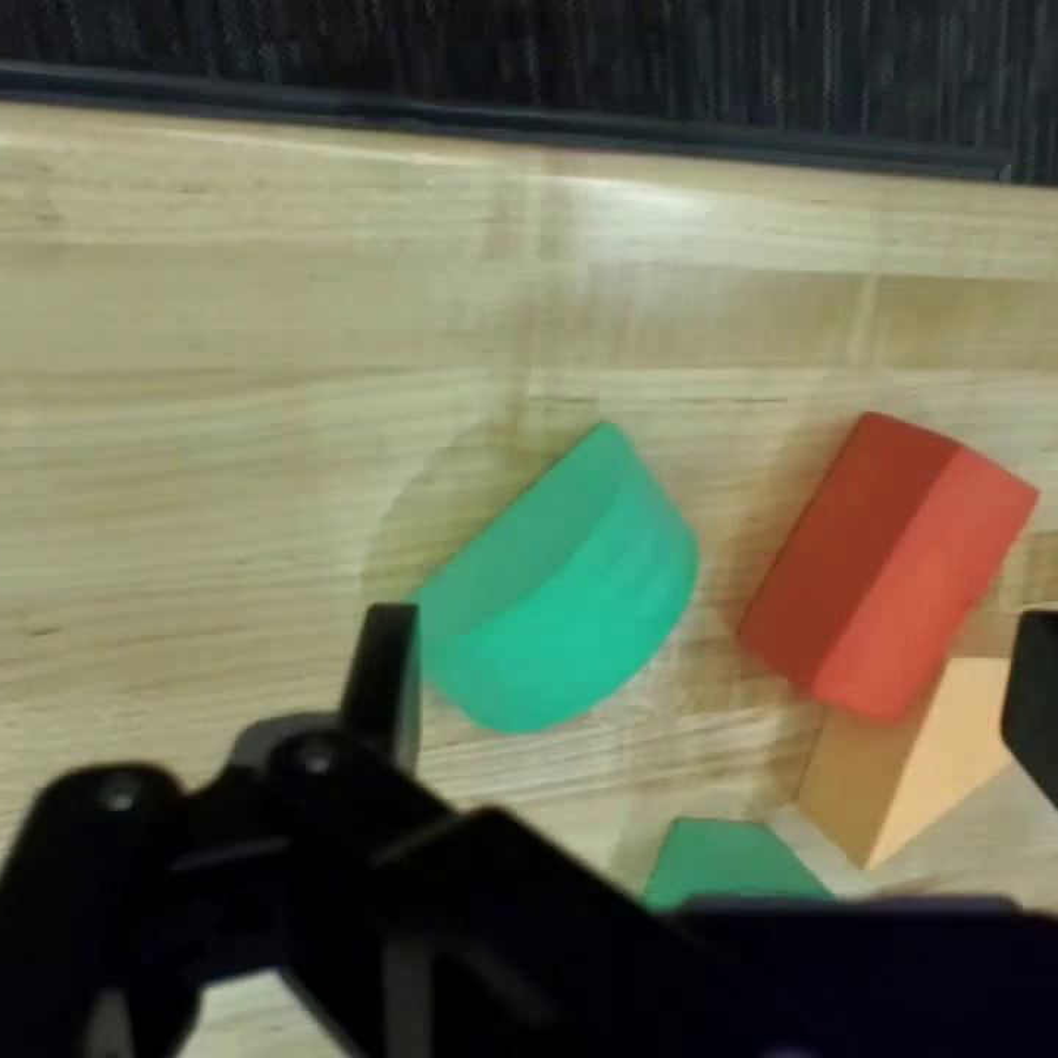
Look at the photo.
**Question:** If the fingers spread to 1 inch, is the green arch block at (553, 604) too wide for them?
A) No
B) Yes
**Answer:** B

**Question:** To reach the red block at (911, 519), which way would the green arch block at (553, 604) need to slide across the image, right or left?
A) right
B) left
**Answer:** A

**Question:** If the robot picked up the small green notched block at (729, 857), would it need to carry it left or right to reach the green arch block at (553, 604)?
A) left
B) right
**Answer:** A

**Question:** Is the red block at (911, 519) narrow enough for the robot's fingers, which open to 0.9 inches?
A) No
B) Yes
**Answer:** A

**Question:** If someone slid the small green notched block at (729, 857) over to the red block at (911, 519), would it travel up or down in the frame?
A) down
B) up
**Answer:** B

**Question:** Tell me whether the green arch block at (553, 604) needs to go down or up in the image to reach the small green notched block at (729, 857).
A) up
B) down
**Answer:** B

